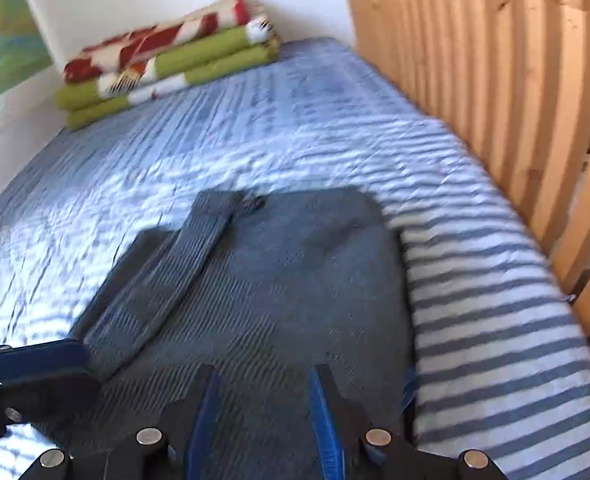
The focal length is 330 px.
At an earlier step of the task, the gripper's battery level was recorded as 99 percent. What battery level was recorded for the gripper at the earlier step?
The recorded battery level was 99 percent.
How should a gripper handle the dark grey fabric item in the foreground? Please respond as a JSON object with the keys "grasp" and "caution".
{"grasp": "Pinch an edge of the fabric and lift it slowly.", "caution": "Avoid dragging it, so that the folds remain in place."}
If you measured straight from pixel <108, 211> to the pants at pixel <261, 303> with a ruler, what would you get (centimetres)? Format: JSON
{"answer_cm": 39.5}
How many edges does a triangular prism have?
A triangular prism has nine edges.
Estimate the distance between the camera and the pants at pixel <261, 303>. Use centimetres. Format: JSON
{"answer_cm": 19.8}
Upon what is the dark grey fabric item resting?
On the striped bedding.
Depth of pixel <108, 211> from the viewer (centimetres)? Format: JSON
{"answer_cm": 46.6}
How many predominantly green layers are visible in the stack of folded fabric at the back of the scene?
There are two predominantly green layers in the stack.
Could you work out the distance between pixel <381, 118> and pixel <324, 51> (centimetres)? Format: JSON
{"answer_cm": 73.0}
